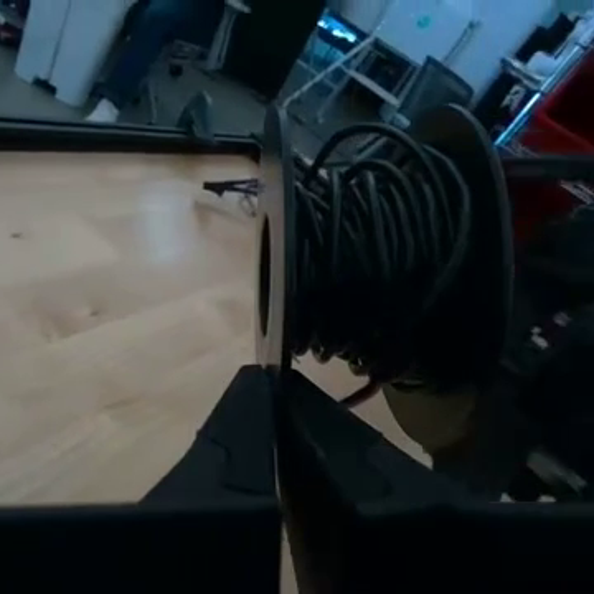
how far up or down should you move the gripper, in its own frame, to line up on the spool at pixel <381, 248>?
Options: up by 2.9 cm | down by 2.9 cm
up by 2.9 cm
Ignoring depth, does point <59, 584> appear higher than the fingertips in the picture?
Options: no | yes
no
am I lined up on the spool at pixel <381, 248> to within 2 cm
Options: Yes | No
No
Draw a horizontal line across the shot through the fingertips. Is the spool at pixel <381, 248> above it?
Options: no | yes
yes
